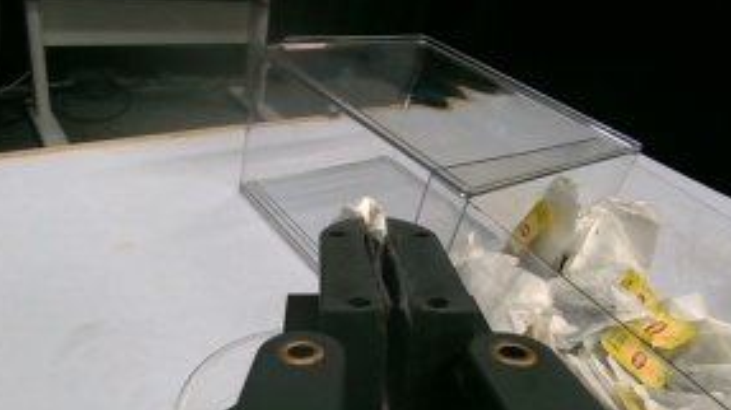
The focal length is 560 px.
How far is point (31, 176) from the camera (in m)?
0.38
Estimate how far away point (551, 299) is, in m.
0.26
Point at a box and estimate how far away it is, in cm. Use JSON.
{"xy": [447, 131], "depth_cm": 42.8}
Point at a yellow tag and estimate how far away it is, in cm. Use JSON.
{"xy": [630, 401], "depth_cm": 22.2}
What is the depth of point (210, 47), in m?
2.20
